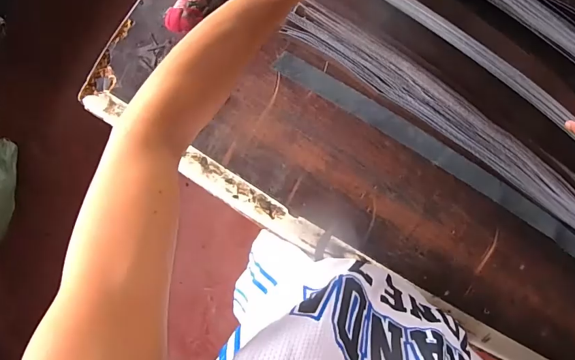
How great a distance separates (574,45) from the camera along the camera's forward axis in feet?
1.662

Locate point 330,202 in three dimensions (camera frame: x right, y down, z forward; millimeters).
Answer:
(58, 31, 564)

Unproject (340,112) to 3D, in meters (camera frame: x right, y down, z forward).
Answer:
(0.070, -0.090, 0.551)

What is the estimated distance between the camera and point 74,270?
0.208 metres

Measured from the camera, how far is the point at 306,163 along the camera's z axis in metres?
0.560

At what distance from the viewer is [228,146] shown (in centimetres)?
55.5

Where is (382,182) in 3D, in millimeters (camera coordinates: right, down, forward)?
(129, 3, 563)

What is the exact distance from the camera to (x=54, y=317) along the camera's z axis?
7.06 inches

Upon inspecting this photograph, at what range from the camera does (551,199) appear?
0.540 m

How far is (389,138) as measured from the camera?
0.558 meters

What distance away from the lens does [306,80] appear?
1.794 feet

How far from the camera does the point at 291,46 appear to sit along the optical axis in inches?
21.35
